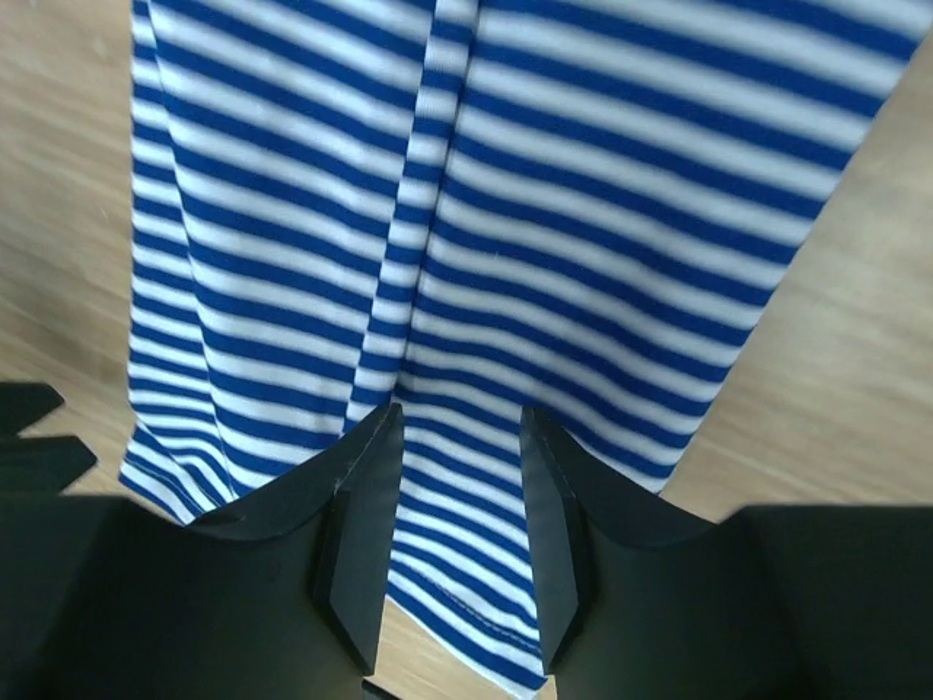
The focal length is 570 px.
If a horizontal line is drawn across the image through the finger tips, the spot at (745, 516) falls below it.
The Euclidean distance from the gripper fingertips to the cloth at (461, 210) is 5.3 cm.
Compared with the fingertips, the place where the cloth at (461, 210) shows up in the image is higher.
